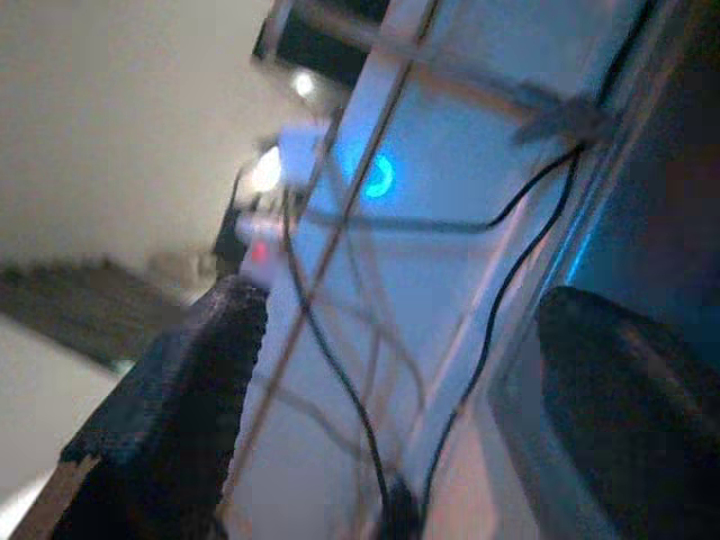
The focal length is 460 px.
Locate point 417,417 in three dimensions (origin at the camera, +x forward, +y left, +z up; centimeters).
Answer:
(49.3, -5.8, -15.6)

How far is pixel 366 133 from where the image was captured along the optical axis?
45.6cm

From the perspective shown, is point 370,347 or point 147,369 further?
point 370,347

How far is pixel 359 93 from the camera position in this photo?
45.2cm

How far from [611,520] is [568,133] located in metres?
0.350

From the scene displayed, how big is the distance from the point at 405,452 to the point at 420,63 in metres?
0.408

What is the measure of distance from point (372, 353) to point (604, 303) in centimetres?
41.5

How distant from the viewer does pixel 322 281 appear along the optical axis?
48.3cm

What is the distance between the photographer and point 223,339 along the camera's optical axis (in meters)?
0.077

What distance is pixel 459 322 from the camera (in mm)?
481

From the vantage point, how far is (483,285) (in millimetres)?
471

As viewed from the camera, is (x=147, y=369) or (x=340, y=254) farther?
(x=340, y=254)

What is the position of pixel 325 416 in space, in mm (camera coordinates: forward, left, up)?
(496, 42, -156)

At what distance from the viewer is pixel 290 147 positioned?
0.451 metres

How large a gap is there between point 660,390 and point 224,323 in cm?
6.9

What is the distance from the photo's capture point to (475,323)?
0.472 m

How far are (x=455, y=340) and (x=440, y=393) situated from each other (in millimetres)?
58

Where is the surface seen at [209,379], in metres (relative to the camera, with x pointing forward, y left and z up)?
(0.072, 0.024, -0.017)

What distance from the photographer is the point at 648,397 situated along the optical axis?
6.8cm

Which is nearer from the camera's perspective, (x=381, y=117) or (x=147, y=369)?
(x=147, y=369)
